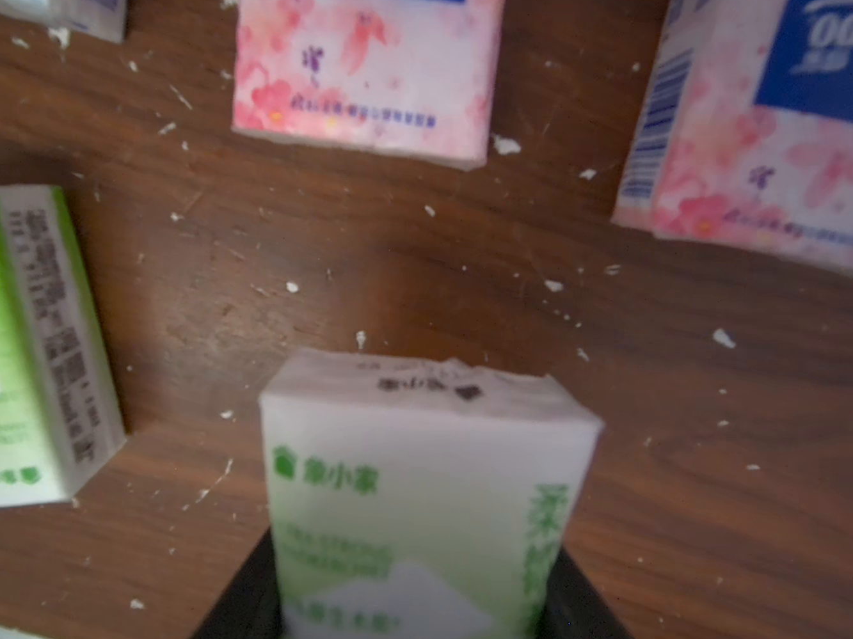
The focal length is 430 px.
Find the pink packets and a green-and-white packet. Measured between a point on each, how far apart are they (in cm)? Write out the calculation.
Pink packets: at (365, 26), depth ≈ 8.7 cm
Green-and-white packet: at (418, 497), depth ≈ 6.8 cm
Difference in the image plane ≈ 8.0 cm
Depth difference = 8.7 - 6.8 = 1.9 cm
Total distance = sqrt(difference in the image plane^2 + depth difference^2) = sqrt(8.0^2 + 1.9^2) = 8.2 cm
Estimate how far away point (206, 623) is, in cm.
6.4
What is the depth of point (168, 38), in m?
0.116
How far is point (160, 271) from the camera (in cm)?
12.8
